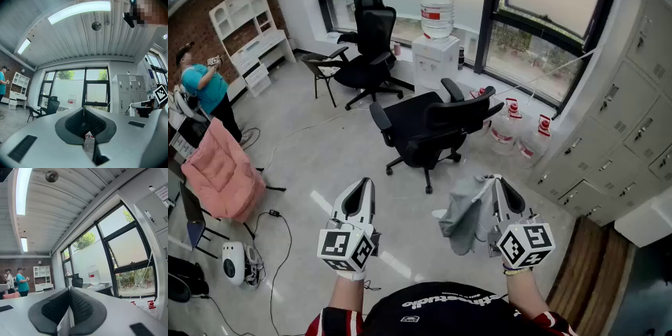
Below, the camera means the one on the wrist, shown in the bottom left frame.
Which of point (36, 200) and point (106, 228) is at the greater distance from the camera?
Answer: Point (106, 228).
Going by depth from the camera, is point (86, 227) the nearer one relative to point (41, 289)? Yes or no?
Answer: Yes.
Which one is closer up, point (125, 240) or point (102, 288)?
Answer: Point (102, 288).
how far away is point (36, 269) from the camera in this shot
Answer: 3.41 m.
